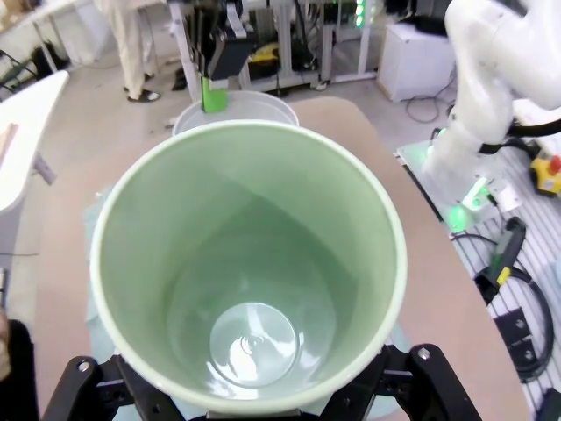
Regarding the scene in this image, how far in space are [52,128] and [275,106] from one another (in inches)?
104.85

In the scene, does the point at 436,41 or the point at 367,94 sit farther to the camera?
the point at 367,94

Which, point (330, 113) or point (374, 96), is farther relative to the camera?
point (374, 96)

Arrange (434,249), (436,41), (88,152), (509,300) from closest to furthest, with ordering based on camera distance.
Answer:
(434,249)
(509,300)
(436,41)
(88,152)

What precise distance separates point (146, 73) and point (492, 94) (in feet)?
8.76

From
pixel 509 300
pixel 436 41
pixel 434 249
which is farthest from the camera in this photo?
pixel 436 41

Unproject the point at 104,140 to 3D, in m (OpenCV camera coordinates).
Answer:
(-1.170, -0.525, 1.943)

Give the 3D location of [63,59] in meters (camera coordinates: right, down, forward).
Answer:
(-2.311, -1.730, 2.640)

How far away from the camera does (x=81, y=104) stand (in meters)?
2.26

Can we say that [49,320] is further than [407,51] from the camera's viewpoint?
No

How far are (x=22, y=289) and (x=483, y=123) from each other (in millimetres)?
2019

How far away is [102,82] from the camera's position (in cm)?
242.0

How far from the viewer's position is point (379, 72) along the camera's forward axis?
201.0 centimetres

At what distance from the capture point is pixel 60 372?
309mm

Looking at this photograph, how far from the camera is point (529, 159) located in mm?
658

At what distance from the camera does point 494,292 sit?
0.45 meters

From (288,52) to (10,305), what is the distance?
2223 millimetres

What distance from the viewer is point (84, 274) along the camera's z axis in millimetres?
390

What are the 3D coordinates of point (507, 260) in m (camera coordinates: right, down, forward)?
(0.425, 0.079, 0.468)

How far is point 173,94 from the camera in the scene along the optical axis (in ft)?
7.13

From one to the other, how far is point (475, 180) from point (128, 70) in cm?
221.6

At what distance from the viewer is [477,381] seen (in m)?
0.28

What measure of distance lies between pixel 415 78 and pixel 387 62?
221 millimetres
